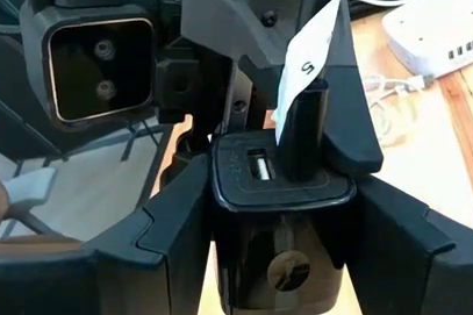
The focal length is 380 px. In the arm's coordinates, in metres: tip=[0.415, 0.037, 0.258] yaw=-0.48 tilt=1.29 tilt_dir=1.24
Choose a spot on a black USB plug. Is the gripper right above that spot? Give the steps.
Black USB plug: pixel (305, 133)
Where the gripper would land: (281, 177)
Offset right in the image ≈ 0.014 m
Offset up in the image ≈ -0.010 m (measured parallel to the ground, though from here the point appears above the landing spot)
Image right, in the arm's axes = (cos(yaw), sin(yaw)) = (cos(-0.48), sin(-0.48)) = (0.887, -0.462)
Image up, in the arm's axes = (-sin(yaw), cos(yaw)) = (0.462, 0.887)
Move = offset right × image right + offset up × image up = 0.014 × (0.887, -0.462) + (-0.010) × (0.462, 0.887) = (0.008, -0.015) m
Target = tip + move = (0.415, 0.037) + (0.008, -0.015) = (0.423, 0.022) m
Distance to move = √(0.008² + (-0.015)²) = 0.017 m
Lined up (within 0.02 m)? 0.017 < 0.02, so yes
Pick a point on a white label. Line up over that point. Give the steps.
White label: pixel (308, 34)
Where the gripper would land: (281, 177)
Offset right in the image ≈ 0.023 m
Offset up in the image ≈ 0.005 m
Image right, in the arm's axes = (cos(yaw), sin(yaw)) = (cos(-0.48), sin(-0.48)) = (0.887, -0.462)
Image up, in the arm's axes = (-sin(yaw), cos(yaw)) = (0.462, 0.887)
Move = offset right × image right + offset up × image up = 0.023 × (0.887, -0.462) + 0.005 × (0.462, 0.887) = (0.023, -0.006) m
Target = tip + move = (0.415, 0.037) + (0.023, -0.006) = (0.438, 0.031) m
Distance to move = √(0.023² + (-0.006)²) = 0.024 m
Lined up before moving (within 0.02 m)? 0.024 ≥ 0.02, so no
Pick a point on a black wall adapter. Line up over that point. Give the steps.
Black wall adapter: pixel (281, 226)
Where the gripper would land: (281, 177)
Offset right in the image ≈ 0.004 m
Offset up in the image ≈ -0.025 m
Image right, in the arm's axes = (cos(yaw), sin(yaw)) = (cos(-0.48), sin(-0.48)) = (0.887, -0.462)
Image up, in the arm's axes = (-sin(yaw), cos(yaw)) = (0.462, 0.887)
Move = offset right × image right + offset up × image up = 0.004 × (0.887, -0.462) + (-0.025) × (0.462, 0.887) = (-0.008, -0.024) m
Target = tip + move = (0.415, 0.037) + (-0.008, -0.024) = (0.407, 0.013) m
Distance to move = √((-0.008)² + (-0.024)²) = 0.025 m
Lined up before moving (within 0.02 m)? 0.025 ≥ 0.02, so no
